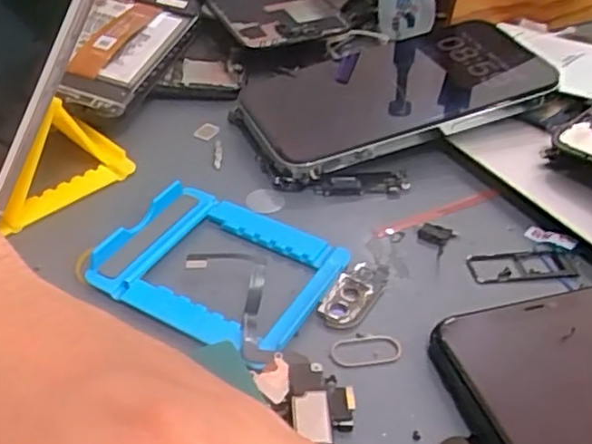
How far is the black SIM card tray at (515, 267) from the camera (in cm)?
26.1
